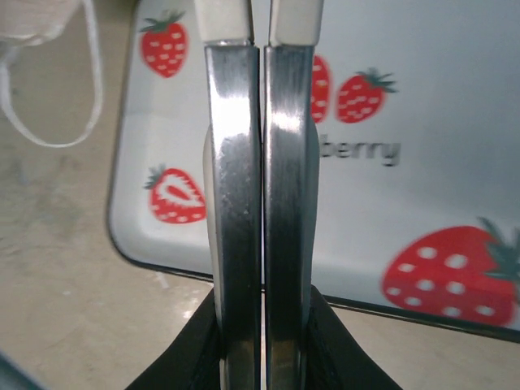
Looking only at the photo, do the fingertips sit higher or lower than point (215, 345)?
Higher.
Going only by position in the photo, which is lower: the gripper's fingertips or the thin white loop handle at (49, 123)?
The gripper's fingertips.
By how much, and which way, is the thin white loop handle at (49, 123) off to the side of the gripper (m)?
0.230 metres to the left.
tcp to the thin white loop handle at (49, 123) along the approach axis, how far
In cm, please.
26.1 centimetres.
